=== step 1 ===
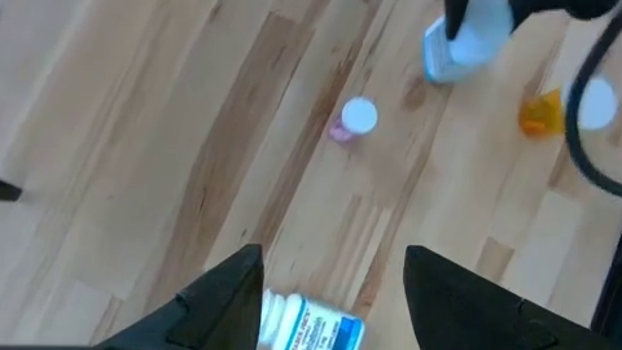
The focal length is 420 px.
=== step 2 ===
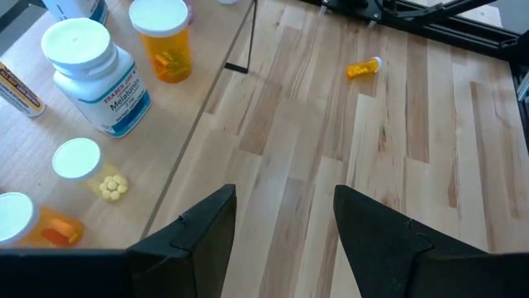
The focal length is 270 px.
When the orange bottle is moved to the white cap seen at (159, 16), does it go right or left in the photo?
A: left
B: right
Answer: B: right
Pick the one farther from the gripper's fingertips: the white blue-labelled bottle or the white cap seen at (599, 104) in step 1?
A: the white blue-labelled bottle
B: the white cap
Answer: B: the white cap
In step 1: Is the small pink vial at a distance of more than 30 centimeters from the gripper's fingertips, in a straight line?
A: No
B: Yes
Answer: A: No
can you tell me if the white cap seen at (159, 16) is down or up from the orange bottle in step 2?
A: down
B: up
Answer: B: up
